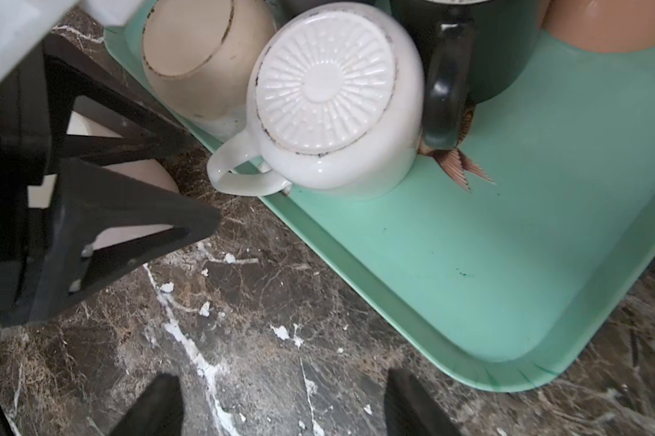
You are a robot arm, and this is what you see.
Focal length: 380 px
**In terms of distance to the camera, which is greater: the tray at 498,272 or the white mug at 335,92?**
The tray

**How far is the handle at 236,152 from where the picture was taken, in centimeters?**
20.8 cm

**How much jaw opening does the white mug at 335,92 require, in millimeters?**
87 mm

